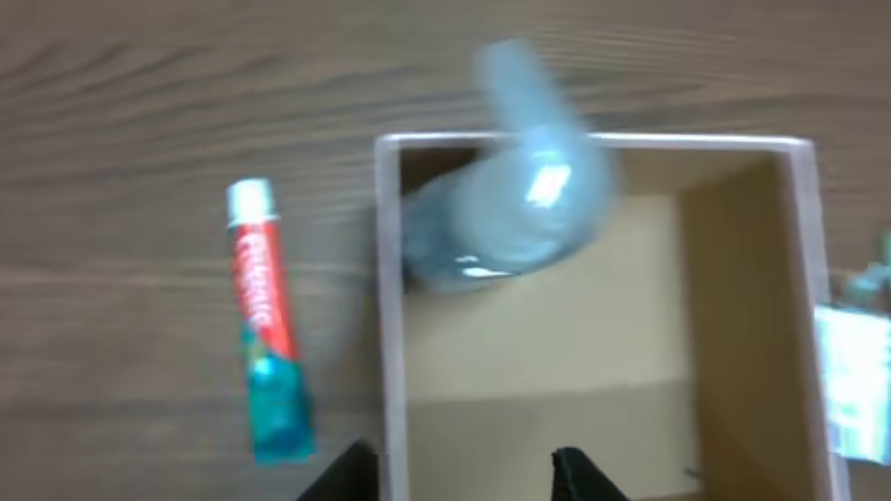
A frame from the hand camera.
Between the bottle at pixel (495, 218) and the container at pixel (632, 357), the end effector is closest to the bottle.
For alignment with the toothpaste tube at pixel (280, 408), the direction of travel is left.
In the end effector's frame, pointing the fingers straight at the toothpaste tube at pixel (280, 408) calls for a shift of 4.0 in left and 4.6 in down.
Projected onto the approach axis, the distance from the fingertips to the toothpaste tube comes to 6.1 in.
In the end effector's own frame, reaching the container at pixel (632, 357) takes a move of 3.8 in right, 4.4 in down and 7.8 in forward.
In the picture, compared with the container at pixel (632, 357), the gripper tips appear lower.
